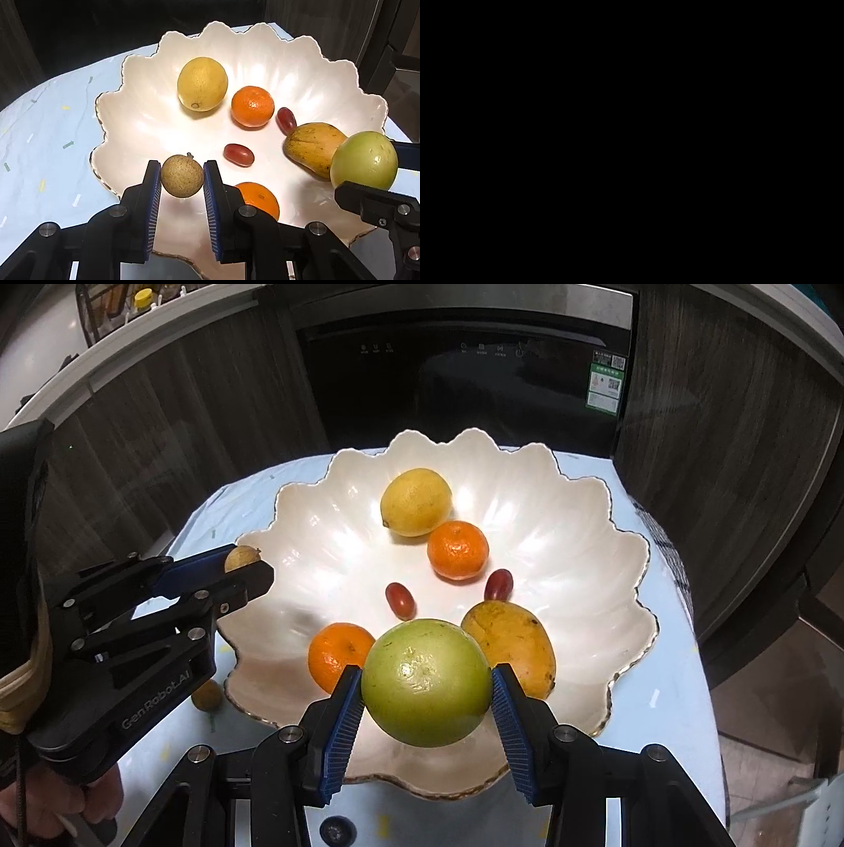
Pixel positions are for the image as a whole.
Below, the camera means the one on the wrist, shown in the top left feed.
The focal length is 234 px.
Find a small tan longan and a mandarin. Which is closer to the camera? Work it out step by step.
Small tan longan: at (182, 176), depth ≈ 10.6 cm
Mandarin: at (252, 106), depth ≈ 22.3 cm
Depths: 10.6 < 22.3
Closer: small tan longan
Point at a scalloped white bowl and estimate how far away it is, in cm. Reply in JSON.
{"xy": [355, 85], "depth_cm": 20.6}
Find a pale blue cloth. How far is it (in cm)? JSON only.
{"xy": [32, 153], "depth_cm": 23.4}
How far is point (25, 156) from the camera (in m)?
0.230
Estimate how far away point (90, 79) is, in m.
0.320
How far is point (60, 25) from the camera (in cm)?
47.7
